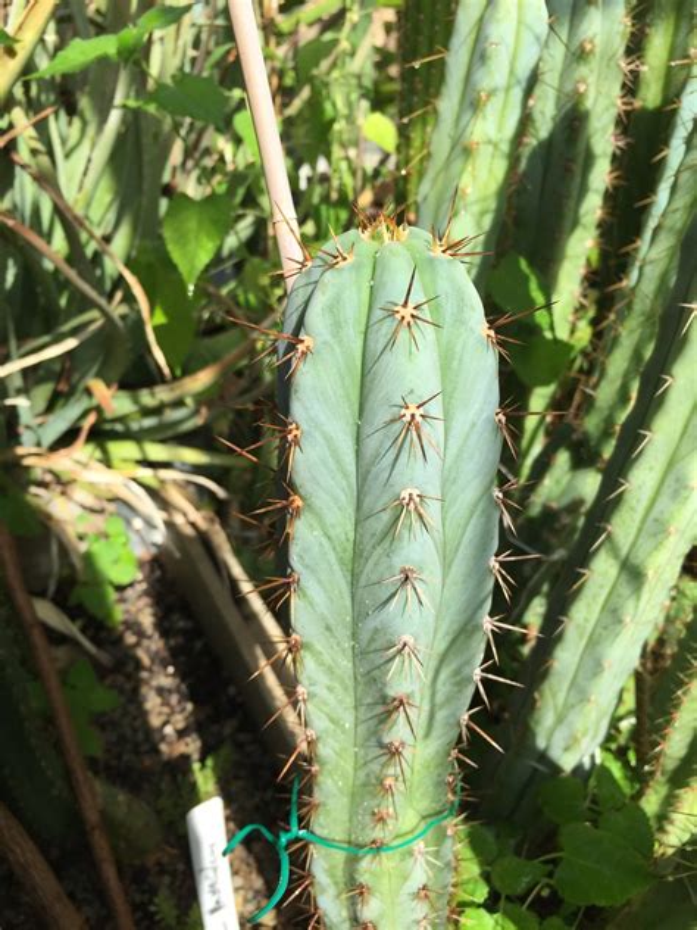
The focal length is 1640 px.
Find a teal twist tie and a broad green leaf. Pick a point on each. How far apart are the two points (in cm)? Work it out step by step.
Teal twist tie: at (319, 842), depth ≈ 71.3 cm
Broad green leaf: at (599, 867), depth ≈ 77.8 cm
Difference in the image plane ≈ 13.4 cm
Depth difference = 77.8 − 71.3 = 6.5 cm
Straight-line distance = √(difference in the image plane² + depth difference²) = √(13.4² + 6.5²) = 14.9 cm
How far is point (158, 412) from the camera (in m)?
1.071
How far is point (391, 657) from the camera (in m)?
0.654
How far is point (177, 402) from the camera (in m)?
1.062
